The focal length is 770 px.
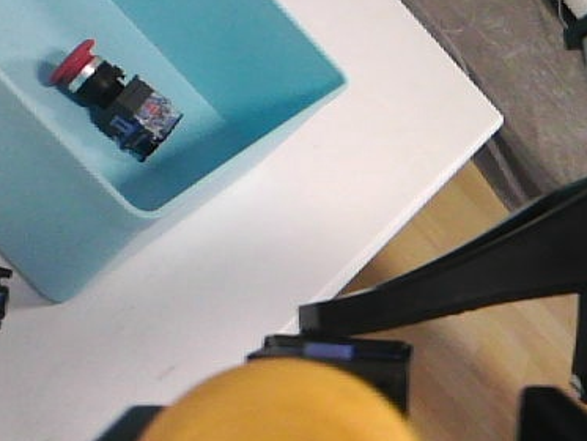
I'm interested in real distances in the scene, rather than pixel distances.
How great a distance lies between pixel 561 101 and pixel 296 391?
39.98 inches

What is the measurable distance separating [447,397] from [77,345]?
1.265 m

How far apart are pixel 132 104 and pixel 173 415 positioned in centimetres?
42.1

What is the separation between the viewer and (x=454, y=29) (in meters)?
0.935

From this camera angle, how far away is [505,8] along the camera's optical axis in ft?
3.572

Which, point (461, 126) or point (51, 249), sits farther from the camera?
point (461, 126)

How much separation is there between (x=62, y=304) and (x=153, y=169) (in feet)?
0.385

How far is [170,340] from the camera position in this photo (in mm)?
451

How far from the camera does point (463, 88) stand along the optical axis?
2.814ft

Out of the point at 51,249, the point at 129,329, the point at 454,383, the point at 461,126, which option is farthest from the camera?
the point at 454,383

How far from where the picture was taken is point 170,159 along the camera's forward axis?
1.697 ft

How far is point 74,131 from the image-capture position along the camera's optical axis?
18.78 inches

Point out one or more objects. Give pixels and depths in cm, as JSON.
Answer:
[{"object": "box wall", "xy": [224, 40], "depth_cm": 57.4}]

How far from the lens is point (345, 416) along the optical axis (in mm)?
92

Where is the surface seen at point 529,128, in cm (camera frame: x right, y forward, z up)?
(28.6, 91.4, 11.2)

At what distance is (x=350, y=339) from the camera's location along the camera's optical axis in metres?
0.157

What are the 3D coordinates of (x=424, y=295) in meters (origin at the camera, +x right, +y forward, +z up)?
(0.028, 0.162, -0.016)

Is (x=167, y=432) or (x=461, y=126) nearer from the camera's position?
(x=167, y=432)
